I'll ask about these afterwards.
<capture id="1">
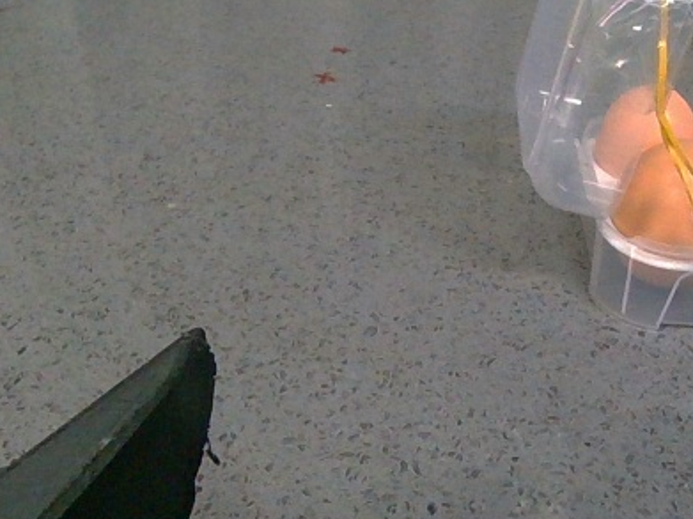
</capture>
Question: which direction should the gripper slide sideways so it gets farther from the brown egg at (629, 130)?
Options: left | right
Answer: left

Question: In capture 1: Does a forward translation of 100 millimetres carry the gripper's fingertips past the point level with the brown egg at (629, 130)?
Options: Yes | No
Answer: No

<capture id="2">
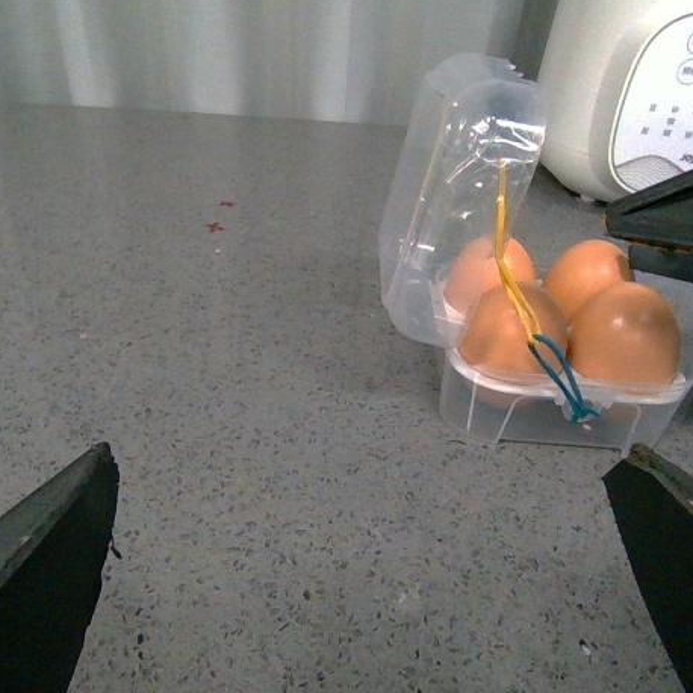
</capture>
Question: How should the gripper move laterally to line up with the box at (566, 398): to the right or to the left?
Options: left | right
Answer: right

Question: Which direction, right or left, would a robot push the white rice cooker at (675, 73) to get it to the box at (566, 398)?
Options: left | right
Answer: left

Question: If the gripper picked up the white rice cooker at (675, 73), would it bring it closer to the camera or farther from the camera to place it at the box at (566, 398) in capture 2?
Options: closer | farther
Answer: closer

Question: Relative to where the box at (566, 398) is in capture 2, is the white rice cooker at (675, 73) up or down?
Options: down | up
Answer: up

